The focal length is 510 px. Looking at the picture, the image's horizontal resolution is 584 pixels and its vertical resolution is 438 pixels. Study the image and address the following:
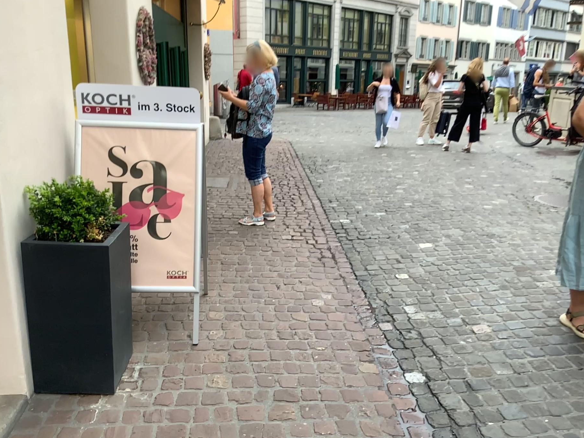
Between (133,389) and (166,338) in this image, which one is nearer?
(133,389)

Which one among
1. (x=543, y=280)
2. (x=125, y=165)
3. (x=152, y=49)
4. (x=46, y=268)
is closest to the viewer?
(x=46, y=268)

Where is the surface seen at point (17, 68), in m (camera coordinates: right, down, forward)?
(-1.12, -0.61, 2.07)

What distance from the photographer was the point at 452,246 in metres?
4.35

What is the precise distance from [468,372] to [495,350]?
0.28 metres

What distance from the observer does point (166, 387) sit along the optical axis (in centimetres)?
234

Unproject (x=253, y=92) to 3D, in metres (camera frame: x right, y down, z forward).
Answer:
(-0.34, -1.13, 4.59)

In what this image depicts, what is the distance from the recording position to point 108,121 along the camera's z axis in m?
2.68

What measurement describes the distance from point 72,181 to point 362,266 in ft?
7.65

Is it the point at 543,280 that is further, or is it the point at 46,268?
the point at 543,280

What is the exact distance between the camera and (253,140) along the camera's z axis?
4.72 m

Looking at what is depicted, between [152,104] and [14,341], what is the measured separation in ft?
4.32

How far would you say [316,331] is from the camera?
2.95 meters

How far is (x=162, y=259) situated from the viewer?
2.71 metres

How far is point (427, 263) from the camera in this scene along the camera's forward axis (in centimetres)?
400

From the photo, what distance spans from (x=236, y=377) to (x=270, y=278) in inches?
50.7

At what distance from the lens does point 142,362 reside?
2.52m

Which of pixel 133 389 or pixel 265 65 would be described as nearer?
pixel 133 389

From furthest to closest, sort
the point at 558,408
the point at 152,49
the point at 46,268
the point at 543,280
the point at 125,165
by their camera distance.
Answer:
the point at 152,49 → the point at 543,280 → the point at 125,165 → the point at 558,408 → the point at 46,268

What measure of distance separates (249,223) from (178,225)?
2.24 metres

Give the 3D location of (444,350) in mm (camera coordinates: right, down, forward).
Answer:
(815, 705, 2765)

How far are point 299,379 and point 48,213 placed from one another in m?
1.36

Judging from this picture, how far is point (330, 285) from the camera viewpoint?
3611mm
